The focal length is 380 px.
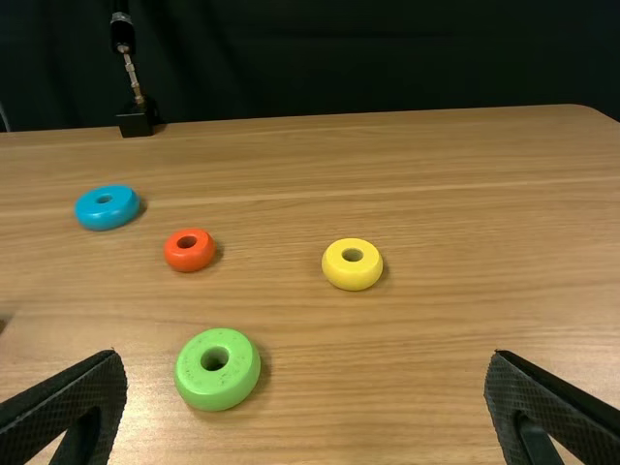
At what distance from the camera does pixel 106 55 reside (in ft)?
2.09

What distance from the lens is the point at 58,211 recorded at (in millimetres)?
410

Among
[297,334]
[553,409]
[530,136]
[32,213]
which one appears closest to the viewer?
[553,409]

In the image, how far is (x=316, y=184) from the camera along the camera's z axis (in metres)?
0.43

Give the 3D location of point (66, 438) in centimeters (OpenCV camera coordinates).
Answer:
(-5.2, 4.5, 8.2)

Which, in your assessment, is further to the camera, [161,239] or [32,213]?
[32,213]

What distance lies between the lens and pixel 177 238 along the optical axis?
0.33m

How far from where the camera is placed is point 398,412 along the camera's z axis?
0.731 ft

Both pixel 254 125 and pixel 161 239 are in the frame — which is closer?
pixel 161 239

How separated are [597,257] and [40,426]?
0.39 metres

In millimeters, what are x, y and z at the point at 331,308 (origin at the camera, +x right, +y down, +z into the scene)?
(21, 57, 287)

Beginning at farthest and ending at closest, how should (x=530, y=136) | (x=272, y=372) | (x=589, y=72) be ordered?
(x=589, y=72), (x=530, y=136), (x=272, y=372)

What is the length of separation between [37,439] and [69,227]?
14.83 inches

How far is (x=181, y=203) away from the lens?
410 millimetres

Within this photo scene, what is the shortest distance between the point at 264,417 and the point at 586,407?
0.19m

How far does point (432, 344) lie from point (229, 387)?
13.9cm

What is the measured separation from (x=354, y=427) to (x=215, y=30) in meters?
0.64

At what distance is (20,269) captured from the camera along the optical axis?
337 mm

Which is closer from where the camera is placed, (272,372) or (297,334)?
(272,372)

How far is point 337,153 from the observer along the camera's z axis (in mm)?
488

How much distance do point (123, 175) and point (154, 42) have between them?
31.1 cm

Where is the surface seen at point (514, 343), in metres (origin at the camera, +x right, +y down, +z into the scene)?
(0.145, 0.075, 0.257)

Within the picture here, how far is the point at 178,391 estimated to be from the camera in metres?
0.24
